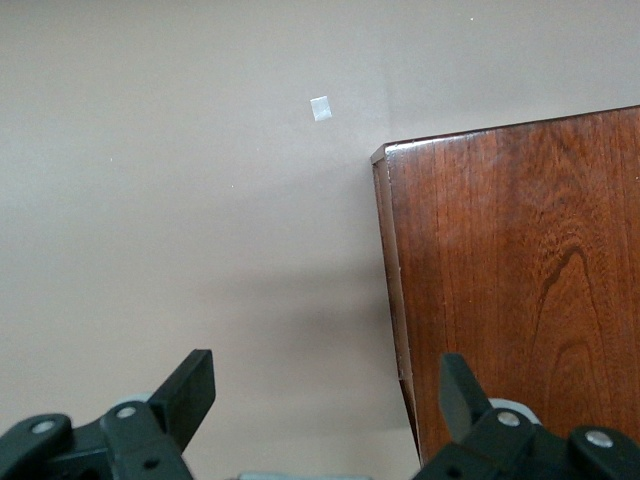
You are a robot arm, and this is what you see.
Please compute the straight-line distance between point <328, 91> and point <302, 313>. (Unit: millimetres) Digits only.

319

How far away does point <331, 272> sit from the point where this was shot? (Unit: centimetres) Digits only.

56.8

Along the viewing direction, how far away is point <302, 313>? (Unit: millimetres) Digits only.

580

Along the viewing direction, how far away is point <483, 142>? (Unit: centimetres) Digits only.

33.2

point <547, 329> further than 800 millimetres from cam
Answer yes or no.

No

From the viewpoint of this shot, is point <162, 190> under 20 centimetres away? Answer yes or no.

No

